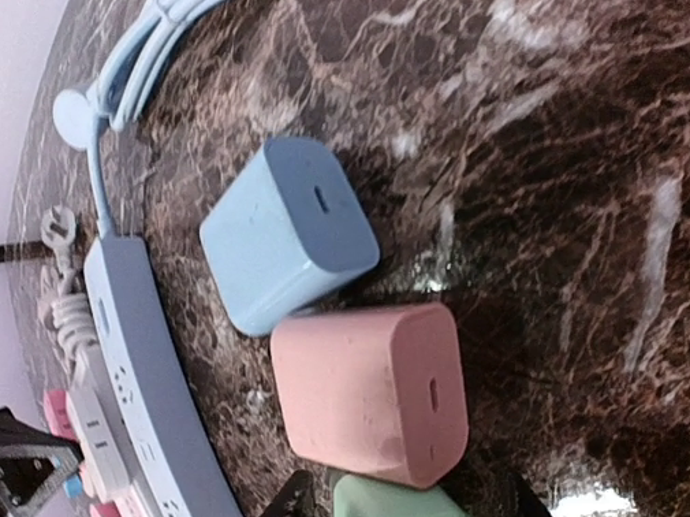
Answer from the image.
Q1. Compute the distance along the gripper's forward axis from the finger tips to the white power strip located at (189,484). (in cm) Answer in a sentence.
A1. The remaining forward travel before the fingers are even with the white power strip located at (189,484) is 5.5 cm.

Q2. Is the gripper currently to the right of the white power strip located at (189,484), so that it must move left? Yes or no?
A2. yes

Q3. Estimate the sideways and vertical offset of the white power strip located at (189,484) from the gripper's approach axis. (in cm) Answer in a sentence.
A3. To line the gripper up with the white power strip located at (189,484) in its own frame, it should move 9.8 cm left and 8.6 cm down.

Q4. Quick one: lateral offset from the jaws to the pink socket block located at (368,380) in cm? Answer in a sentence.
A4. The lateral shift required before the jaws line up with the pink socket block located at (368,380) is 0.8 cm left.

